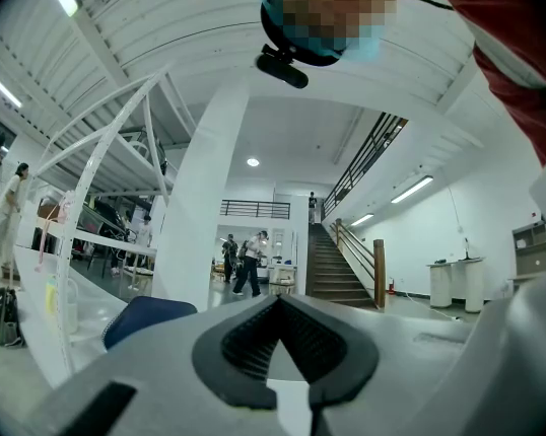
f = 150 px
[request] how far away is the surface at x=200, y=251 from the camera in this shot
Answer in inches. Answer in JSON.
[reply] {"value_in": 30.5}
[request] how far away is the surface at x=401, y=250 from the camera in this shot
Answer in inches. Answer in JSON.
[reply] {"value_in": 127.2}
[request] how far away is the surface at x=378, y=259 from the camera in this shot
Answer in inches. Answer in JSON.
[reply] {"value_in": 98.7}
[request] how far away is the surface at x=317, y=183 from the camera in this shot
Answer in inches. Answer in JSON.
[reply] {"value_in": 288.9}
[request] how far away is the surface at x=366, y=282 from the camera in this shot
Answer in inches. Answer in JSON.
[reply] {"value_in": 153.4}
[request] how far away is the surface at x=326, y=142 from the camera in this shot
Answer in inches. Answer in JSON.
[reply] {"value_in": 221.2}
